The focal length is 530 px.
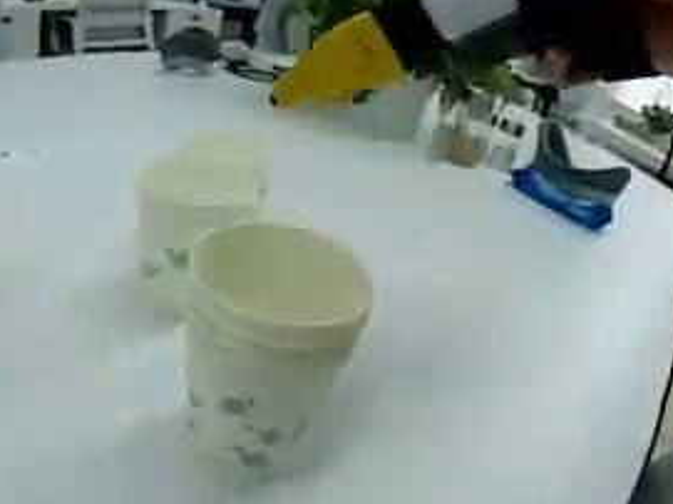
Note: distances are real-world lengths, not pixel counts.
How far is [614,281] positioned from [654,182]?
52.40 inches

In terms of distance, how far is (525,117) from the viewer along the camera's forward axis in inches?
35.18

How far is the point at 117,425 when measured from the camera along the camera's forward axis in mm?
233

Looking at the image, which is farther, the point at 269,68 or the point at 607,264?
the point at 269,68

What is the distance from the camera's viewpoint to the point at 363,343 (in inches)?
13.74

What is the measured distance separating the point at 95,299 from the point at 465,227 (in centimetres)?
42.0

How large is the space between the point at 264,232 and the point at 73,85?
0.732m

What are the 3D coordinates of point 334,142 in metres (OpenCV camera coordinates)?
(-0.001, -0.159, 0.757)

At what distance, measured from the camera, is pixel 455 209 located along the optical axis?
25.11 inches

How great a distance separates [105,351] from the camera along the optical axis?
276 millimetres

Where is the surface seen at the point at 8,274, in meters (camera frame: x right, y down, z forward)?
(-0.223, 0.010, 0.310)

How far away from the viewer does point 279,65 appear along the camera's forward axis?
1.183 metres

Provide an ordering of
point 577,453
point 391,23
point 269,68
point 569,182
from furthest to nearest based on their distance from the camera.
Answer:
1. point 269,68
2. point 569,182
3. point 577,453
4. point 391,23

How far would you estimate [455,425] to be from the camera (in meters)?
0.303

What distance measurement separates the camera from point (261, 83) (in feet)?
3.387

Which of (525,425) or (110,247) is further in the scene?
(110,247)

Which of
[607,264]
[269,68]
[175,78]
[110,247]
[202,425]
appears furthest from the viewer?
[269,68]

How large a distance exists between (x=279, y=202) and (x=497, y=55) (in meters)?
0.334

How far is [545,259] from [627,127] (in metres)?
3.928

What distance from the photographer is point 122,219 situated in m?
0.414

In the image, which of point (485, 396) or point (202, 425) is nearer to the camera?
point (202, 425)

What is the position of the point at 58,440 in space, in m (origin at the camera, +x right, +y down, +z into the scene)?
(-0.132, 0.088, 0.213)

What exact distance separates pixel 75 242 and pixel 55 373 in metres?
0.147
